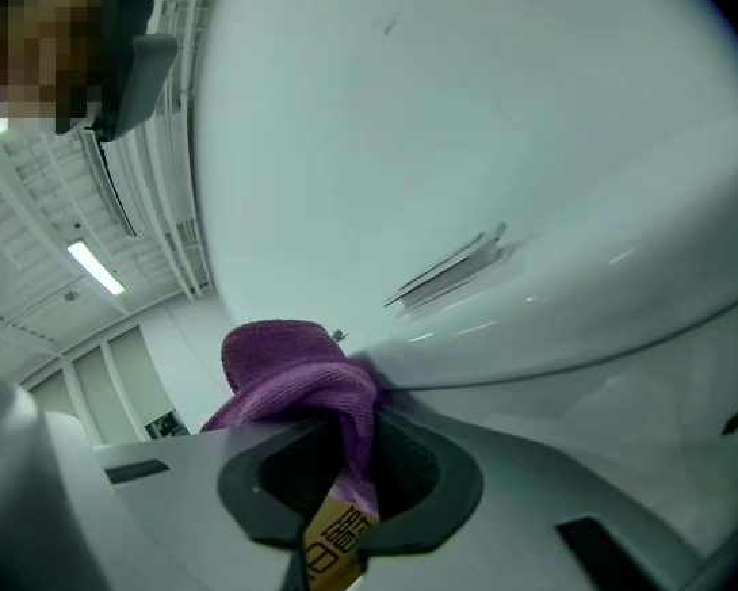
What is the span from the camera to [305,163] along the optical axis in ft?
1.330

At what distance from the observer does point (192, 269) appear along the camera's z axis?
2479mm

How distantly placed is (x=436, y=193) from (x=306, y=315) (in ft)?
1.957

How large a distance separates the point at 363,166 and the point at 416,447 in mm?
371

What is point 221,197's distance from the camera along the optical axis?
0.922 metres

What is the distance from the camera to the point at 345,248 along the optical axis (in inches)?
16.82

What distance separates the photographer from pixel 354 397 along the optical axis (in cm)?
9.0

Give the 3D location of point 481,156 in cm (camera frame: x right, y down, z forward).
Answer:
(13.3, -16.2, 20.0)

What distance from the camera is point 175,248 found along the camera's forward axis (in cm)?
193.6

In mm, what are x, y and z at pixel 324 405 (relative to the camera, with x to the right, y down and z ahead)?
(-20, 51, 86)

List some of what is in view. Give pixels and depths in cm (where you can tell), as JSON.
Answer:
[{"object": "yellow tag", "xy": [332, 552]}, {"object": "cloth", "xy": [295, 376], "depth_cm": 8.8}]

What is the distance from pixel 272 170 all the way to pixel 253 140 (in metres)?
0.168

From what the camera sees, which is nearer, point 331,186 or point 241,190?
point 331,186

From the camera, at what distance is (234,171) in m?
0.690

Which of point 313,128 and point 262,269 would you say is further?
point 262,269

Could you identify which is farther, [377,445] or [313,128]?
[313,128]

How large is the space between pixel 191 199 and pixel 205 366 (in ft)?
8.212

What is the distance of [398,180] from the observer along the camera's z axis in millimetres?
285
